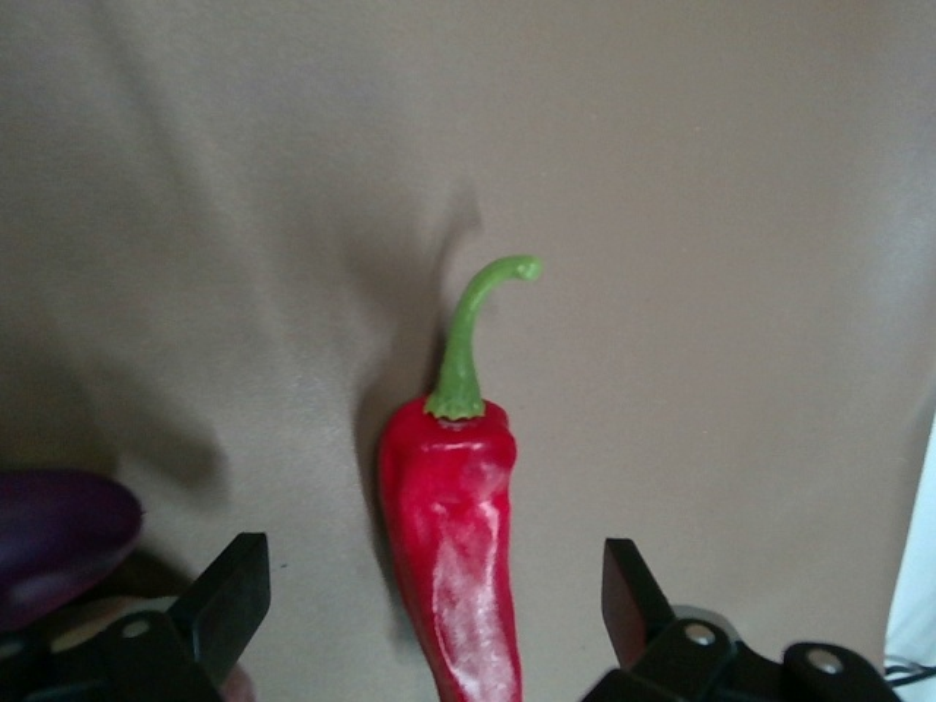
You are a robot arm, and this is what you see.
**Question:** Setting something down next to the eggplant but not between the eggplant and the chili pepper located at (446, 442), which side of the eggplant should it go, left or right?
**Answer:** left

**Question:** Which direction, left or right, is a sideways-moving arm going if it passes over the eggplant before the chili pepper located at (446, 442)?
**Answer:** right

